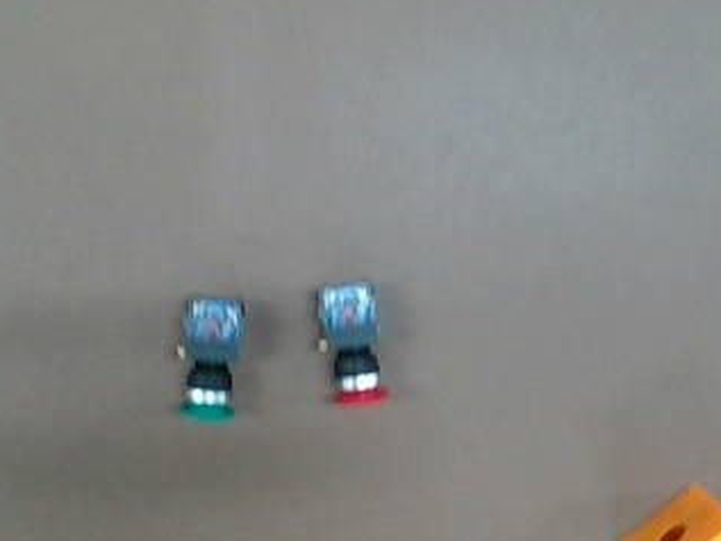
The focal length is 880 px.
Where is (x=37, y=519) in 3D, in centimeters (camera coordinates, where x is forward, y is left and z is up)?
(59.4, 22.0, -17.0)

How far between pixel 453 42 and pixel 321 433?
26.8cm

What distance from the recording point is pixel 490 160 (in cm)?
57.2

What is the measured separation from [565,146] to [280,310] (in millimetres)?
213

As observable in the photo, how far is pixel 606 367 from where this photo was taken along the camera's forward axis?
22.91 inches

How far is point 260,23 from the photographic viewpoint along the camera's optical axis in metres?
0.568

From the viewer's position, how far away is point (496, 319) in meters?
0.581

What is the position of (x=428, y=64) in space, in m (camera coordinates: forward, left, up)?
(0.568, -0.044, 0.129)

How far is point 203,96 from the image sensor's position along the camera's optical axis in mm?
572

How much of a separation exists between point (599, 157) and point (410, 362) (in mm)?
181

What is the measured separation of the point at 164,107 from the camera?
0.573 meters

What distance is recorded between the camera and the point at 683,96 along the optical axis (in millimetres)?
567

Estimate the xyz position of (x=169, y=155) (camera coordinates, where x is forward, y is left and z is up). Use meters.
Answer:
(0.576, 0.122, 0.073)

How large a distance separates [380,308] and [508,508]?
16.4 centimetres

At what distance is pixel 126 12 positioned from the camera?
56.9cm

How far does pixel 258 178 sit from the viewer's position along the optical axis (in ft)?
1.889

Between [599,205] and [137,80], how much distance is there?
30.7 cm

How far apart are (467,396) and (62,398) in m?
0.271
